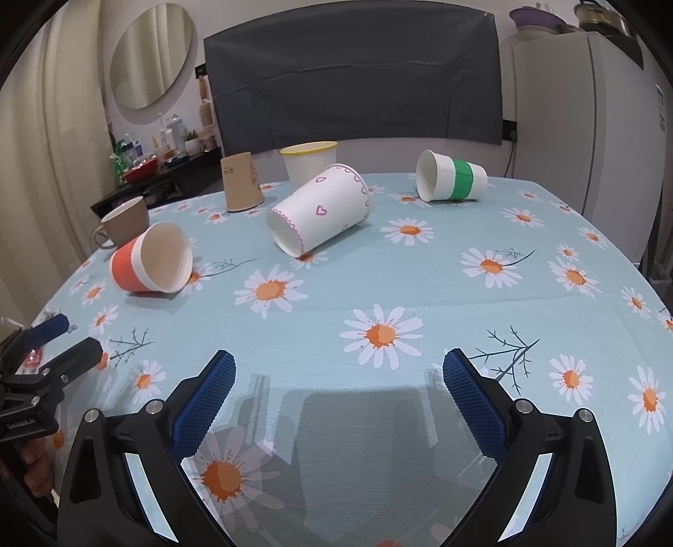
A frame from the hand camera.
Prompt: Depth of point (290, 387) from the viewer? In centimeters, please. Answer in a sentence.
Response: Looking through the camera, point (290, 387) is about 14.2 cm away.

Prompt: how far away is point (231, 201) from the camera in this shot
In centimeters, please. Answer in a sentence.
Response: Seen from the camera, point (231, 201) lies at a depth of 38.0 cm.

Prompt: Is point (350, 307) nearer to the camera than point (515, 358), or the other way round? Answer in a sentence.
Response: Point (515, 358) and point (350, 307) differ in depth, and the closer of them is point (515, 358).

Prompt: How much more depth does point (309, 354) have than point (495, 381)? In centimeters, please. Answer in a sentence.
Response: Point (309, 354) is more remote from the camera than point (495, 381) by 8.4 cm.

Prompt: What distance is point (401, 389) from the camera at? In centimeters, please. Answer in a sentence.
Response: Point (401, 389) sits 13.4 cm from the camera.

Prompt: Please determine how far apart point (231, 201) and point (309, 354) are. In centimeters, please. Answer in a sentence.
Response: Point (231, 201) and point (309, 354) are 31.9 cm apart.

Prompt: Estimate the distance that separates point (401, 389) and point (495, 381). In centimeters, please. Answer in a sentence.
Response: Measured in 3D, the distance from point (401, 389) to point (495, 381) is 6.6 cm.

